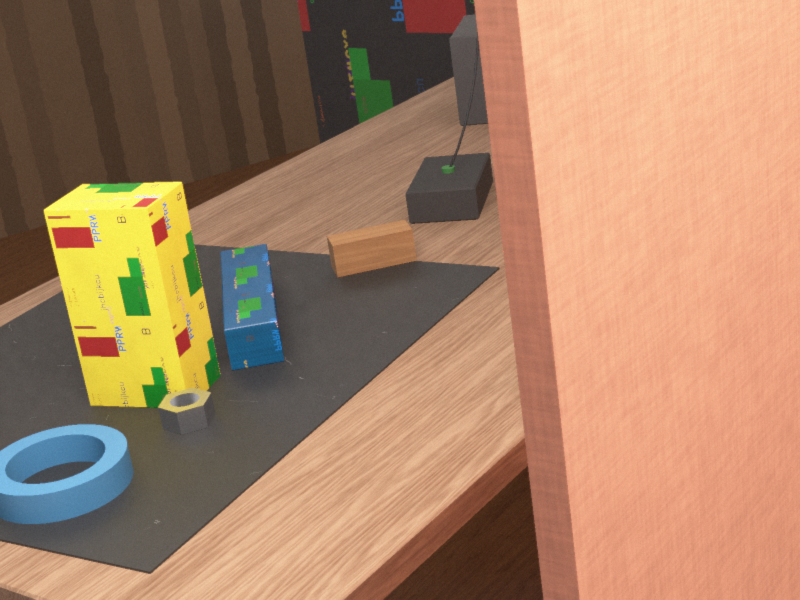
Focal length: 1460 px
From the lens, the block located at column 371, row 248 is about 144 cm away.
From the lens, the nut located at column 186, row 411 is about 117 cm away.
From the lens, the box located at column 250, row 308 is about 130 cm away.
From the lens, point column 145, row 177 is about 458 cm away.
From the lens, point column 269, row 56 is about 469 cm away.
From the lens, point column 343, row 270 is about 144 cm away.
